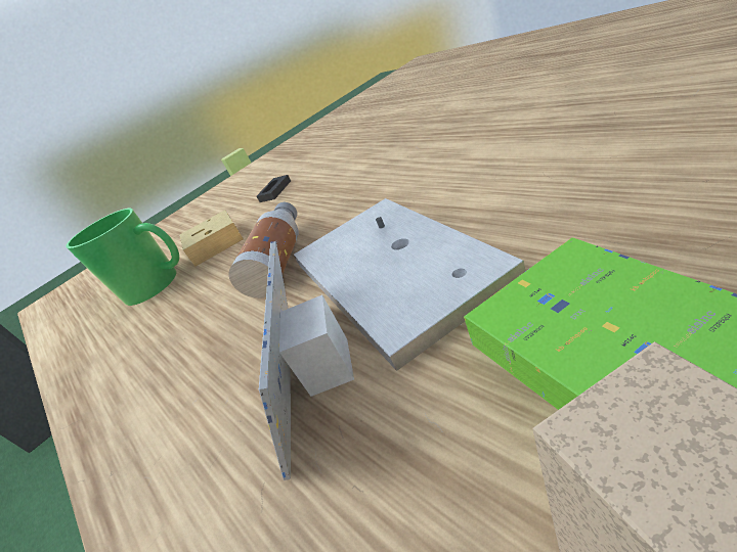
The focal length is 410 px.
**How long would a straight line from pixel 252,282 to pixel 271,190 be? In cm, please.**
28.8

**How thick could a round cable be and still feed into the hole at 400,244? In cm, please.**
1.8

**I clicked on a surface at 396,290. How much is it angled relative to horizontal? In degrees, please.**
0

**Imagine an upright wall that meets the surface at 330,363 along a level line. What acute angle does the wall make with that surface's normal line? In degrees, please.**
90

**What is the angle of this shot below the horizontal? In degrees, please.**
34

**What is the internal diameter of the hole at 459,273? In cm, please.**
1.2

